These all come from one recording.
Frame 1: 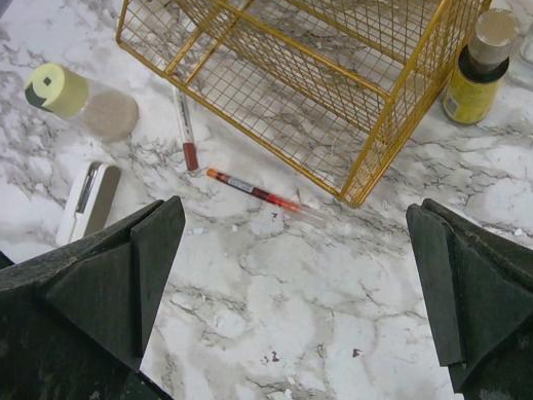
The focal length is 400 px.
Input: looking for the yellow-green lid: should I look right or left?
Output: left
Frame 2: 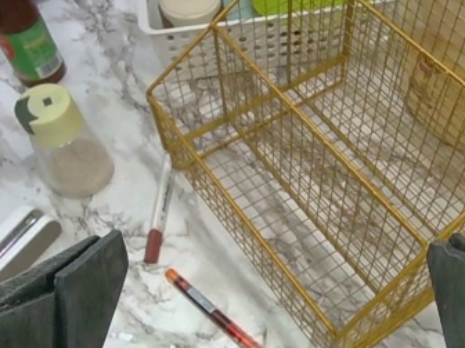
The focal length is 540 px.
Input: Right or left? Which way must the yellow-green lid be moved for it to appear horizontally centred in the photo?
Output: right
